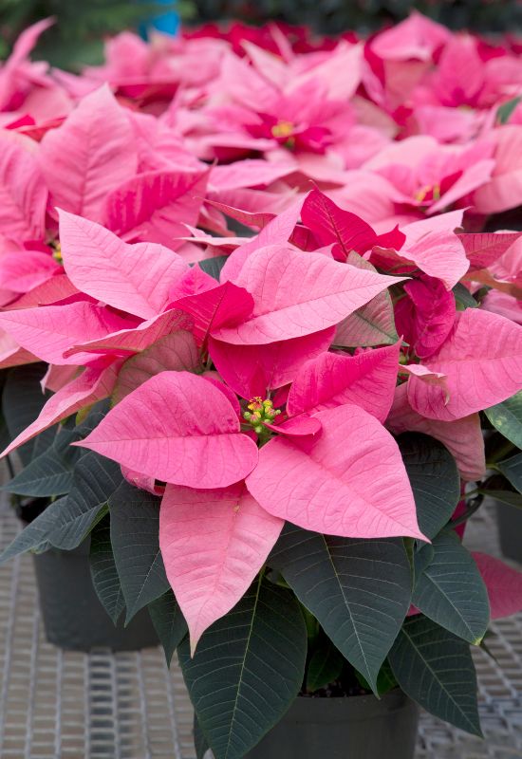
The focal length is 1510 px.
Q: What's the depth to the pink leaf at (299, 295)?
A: The pink leaf at (299, 295) sits about 96.3 cm away.
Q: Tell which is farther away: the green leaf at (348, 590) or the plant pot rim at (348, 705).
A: The plant pot rim.
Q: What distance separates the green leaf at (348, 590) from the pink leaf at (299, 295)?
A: Around 18.9 cm, point to point.
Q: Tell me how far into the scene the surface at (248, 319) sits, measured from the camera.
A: Roughly 96.7 cm.
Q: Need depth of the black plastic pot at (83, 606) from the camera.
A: The depth is 147.0 cm.
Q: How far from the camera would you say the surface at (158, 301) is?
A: I'd say 98.6 cm.
